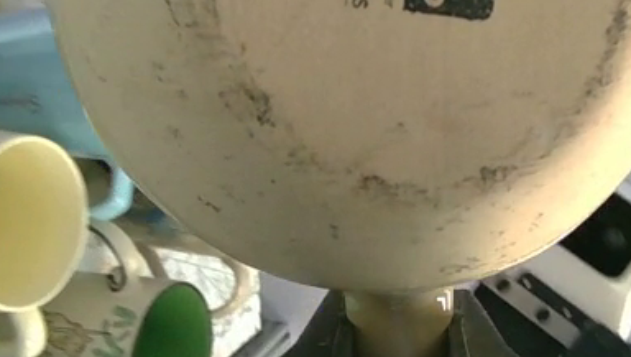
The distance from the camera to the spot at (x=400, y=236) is 91 millimetres.
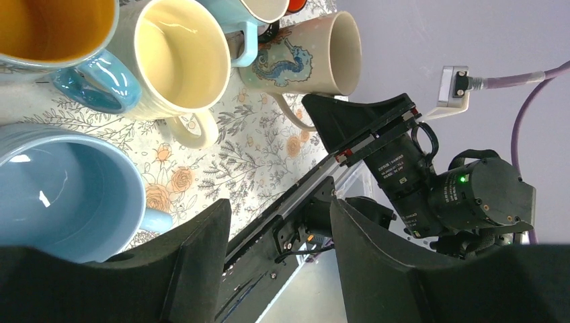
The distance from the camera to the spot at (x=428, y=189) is 287 millimetres.
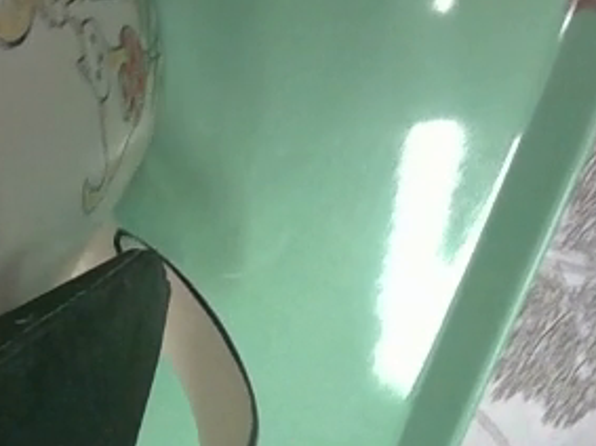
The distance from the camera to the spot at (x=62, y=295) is 126 millimetres.
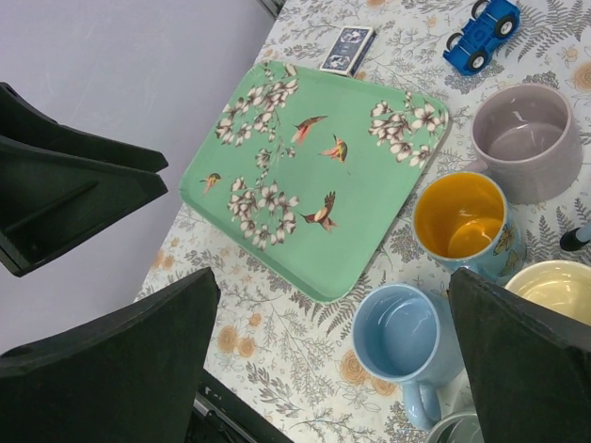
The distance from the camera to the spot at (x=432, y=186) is 369 millimetres.
